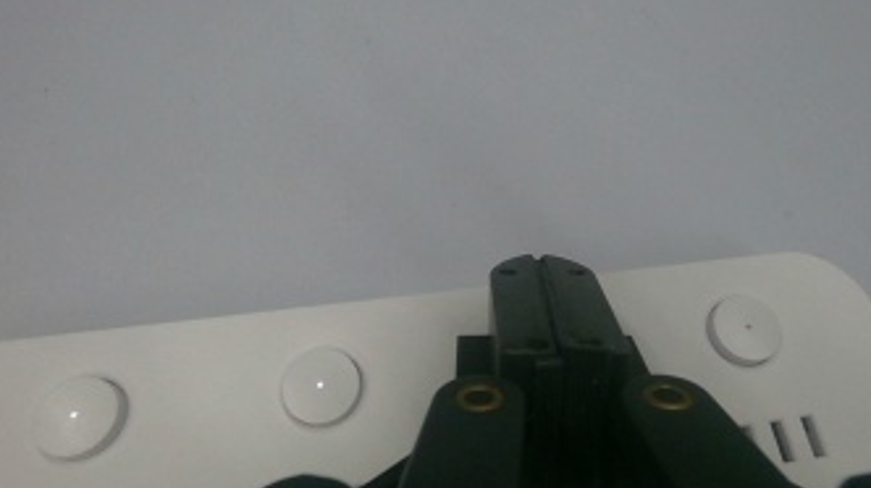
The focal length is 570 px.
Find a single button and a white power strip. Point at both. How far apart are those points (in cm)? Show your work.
Single button: pixel (746, 331), depth ≈ 11.0 cm
White power strip: pixel (352, 350), depth ≈ 10.7 cm
Difference in the image plane ≈ 7.6 cm
Depth difference = 11.0 - 10.7 = 0.3 cm
Total distance = √(difference in the image plane² + depth difference²) = √(7.6² + 0.3²) = 7.6 cm
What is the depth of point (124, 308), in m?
0.140
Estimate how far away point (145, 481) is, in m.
0.095
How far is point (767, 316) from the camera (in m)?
0.112
